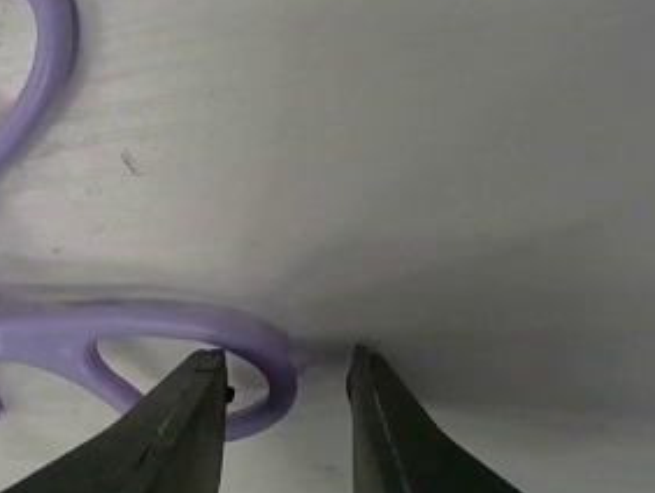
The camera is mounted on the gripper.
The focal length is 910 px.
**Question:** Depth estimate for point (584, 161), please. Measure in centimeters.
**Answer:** ~11.8 cm.

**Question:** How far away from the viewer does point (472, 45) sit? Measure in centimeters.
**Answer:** ~11.4 cm.

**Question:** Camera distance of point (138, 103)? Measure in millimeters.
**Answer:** ~134 mm.

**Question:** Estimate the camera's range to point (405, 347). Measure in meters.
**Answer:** ~0.144 m.

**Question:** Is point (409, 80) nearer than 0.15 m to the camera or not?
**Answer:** Yes.

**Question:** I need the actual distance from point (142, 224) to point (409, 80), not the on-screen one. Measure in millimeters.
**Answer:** ~52 mm.

